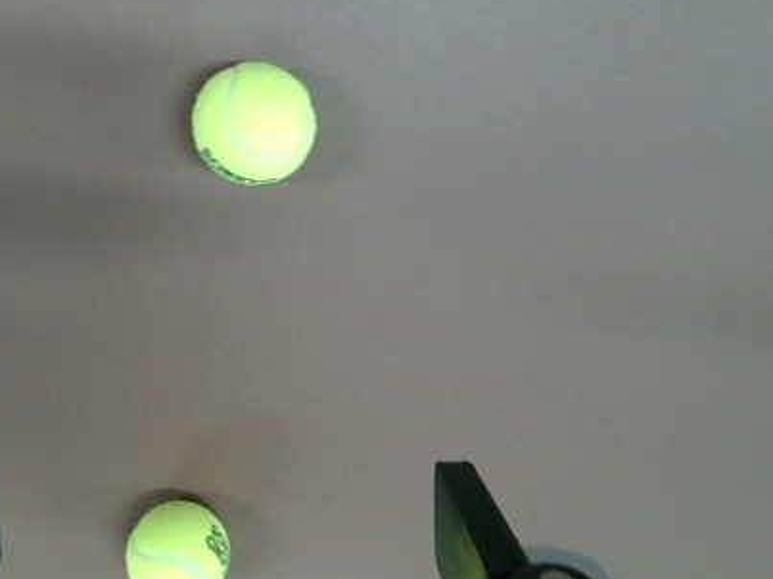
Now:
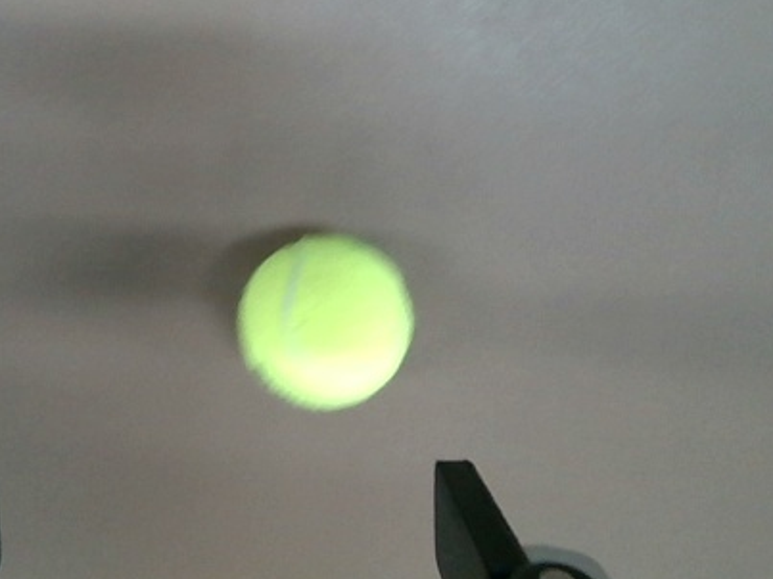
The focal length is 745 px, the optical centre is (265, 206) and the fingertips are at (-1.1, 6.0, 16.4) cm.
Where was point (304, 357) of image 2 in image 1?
[239, 135]
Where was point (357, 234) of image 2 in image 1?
[279, 65]
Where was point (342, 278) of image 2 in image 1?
[267, 82]
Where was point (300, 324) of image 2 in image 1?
[237, 111]
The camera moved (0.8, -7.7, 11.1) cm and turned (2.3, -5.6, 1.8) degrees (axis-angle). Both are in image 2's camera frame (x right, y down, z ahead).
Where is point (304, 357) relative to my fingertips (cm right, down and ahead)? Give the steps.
In image 1: (239, 135)
Lens distortion: small
With the camera's turn undone = (239, 135) rotated by (-2.3, 5.6, -1.8) degrees = (310, 165)
Parallax in y = 165 - 357 = -192 px
Pixels from centre = 165 - 206 = -41 px
Depth = (focal length * move down - pixels from centre * move ahead) / parallax = (745 * (-7.7) - (-41) * 11.1) / (-192) = (-5736.5 - (-455.1)) / (-192) = -5281.4 / (-192) = 27.5 cm
Right of the camera = (x - centre x) * depth / focal length = (304 - 265) * 27.5 / 745 = 1.4 cm
Down from the camera = (y - centre y) * depth / focal length = (357 - 206) * 27.5 / 745 = 5.6 cm
Offset = (right, down, depth) - fingertips = (1.4, 5.6, 27.5) - (-1.1, 6.0, 16.4) = (2.5, -0.4, 11.1) cm
Between the fingers? no
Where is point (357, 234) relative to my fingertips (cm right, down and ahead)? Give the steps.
In image 1: (279, 65)
Lens distortion: small
With the camera's turn undone = (279, 65) rotated by (-2.3, 5.6, -1.8) degrees = (348, 93)
Parallax in y = 93 - 234 = -141 px
Pixels from centre = 93 - 206 = -113 px
Depth = (focal length * move down - pixels from centre * move ahead) / parallax = (745 * (-7.7) - (-113) * 11.1) / (-141) = (-5736.5 - (-1254.3)) / (-141) = -4482.2 / (-141) = 31.8 cm
Right of the camera = (x - centre x) * depth / focal length = (357 - 265) * 31.8 / 745 = 3.9 cm
Down from the camera = (y - centre y) * depth / focal length = (234 - 206) * 31.8 / 745 = 1.2 cm
Offset = (right, down, depth) - fingertips = (3.9, 1.2, 31.8) - (-1.1, 6.0, 16.4) = (5.0, -4.8, 15.4) cm
Between the fingers? no
